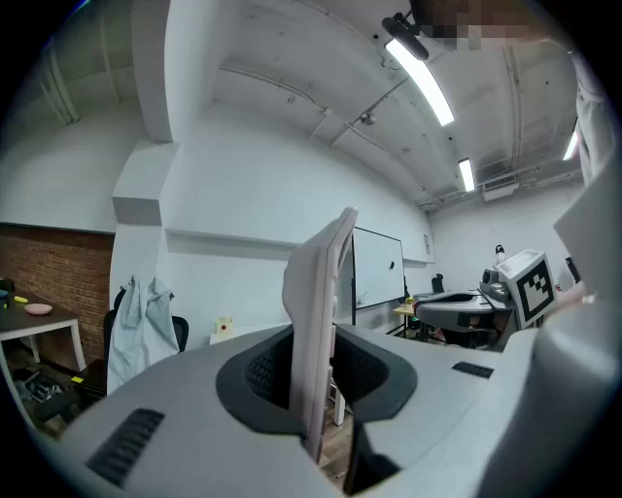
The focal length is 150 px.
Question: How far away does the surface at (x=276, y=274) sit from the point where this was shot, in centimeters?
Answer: 137.0 centimeters

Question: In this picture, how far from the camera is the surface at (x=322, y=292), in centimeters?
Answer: 7.1 centimeters

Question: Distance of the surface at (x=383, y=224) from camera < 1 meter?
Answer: no

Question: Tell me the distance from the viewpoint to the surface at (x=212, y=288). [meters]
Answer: 1.053 meters

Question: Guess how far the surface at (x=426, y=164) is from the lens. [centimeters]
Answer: 236.0 centimeters

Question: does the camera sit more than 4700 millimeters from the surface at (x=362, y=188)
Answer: no

